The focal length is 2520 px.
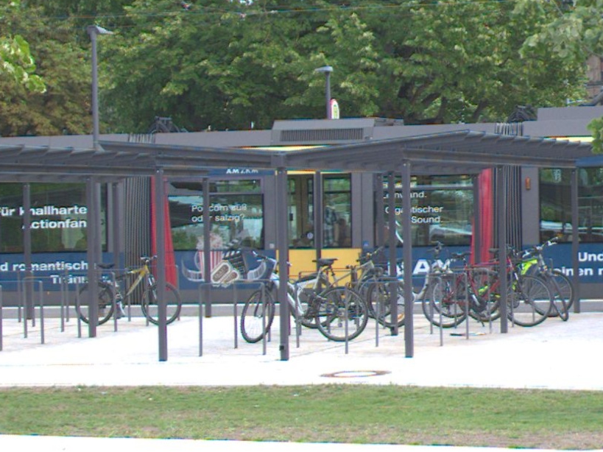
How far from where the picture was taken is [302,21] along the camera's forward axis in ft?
243

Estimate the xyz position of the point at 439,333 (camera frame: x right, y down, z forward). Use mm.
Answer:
(1800, 1394, 32988)

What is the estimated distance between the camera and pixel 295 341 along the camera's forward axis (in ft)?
106

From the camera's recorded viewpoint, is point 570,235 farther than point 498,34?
No

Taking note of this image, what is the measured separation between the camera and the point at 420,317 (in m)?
34.6

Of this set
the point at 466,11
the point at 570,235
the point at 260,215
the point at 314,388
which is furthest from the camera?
the point at 466,11

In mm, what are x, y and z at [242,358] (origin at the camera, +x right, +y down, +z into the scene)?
(-693, 1544, 29691)

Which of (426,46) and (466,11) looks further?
(426,46)

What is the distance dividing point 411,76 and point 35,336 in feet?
129

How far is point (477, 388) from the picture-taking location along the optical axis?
81.6 ft

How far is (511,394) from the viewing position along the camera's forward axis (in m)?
24.2

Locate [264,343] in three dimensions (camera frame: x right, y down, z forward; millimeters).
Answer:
(-468, 1482, 32122)

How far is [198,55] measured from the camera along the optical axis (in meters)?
74.4

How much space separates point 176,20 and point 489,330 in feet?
139

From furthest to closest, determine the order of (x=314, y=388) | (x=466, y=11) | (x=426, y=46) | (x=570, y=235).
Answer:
(x=426, y=46) → (x=466, y=11) → (x=570, y=235) → (x=314, y=388)

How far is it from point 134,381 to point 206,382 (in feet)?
2.67

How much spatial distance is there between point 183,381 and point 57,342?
7.13 m

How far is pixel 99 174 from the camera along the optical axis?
3791 centimetres

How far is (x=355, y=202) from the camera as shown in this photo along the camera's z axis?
4260 centimetres

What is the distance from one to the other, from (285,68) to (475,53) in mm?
5800

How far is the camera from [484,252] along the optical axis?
113ft

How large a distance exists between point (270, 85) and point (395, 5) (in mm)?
4390
